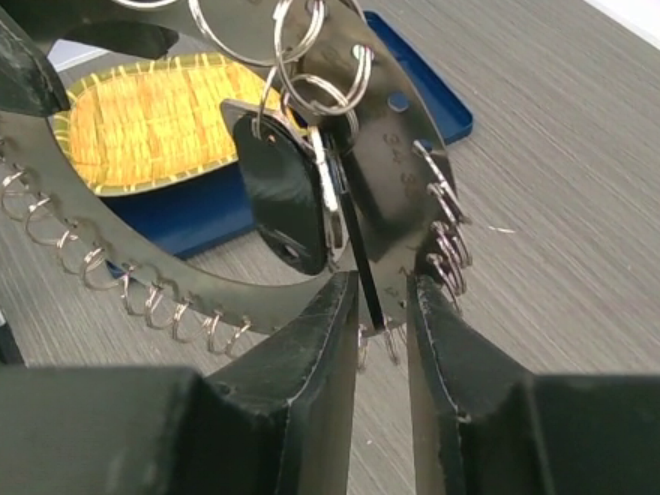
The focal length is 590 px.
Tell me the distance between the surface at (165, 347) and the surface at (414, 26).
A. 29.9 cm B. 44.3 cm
B
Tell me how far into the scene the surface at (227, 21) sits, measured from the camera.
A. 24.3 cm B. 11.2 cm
B
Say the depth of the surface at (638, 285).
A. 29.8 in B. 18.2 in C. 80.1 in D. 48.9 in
B
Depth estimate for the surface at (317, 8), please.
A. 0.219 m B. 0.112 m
B
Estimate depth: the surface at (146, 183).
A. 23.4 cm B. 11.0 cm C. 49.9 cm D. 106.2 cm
C
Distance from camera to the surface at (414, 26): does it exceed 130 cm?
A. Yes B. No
B
